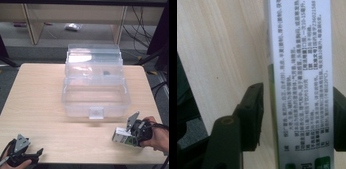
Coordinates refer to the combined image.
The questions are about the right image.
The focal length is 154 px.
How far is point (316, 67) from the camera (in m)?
0.071
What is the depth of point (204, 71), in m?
0.158
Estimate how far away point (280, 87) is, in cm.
7.1
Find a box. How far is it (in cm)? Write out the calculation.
Position in the image: (301, 63)
Opposite edges: (274, 85), (332, 83)
Size in the image = √((332 − 274)² + (85 − 83)²) = 58 px
True size ≈ 2.8 cm
Distance = focal length × true size / size in the image = 154 × 2.8 / 58 = 7.4 cm
